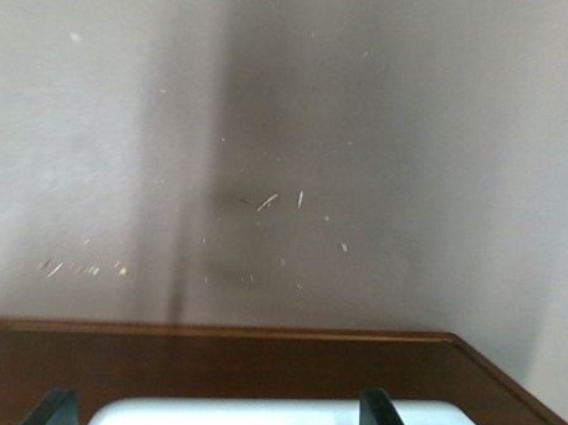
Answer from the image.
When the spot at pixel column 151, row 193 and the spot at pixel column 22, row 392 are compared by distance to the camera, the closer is the spot at pixel column 22, row 392.
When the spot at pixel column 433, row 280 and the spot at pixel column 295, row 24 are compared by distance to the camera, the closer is the spot at pixel column 295, row 24.
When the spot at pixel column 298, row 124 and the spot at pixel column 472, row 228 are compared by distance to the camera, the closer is the spot at pixel column 298, row 124.
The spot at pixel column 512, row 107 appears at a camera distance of 346 millimeters.
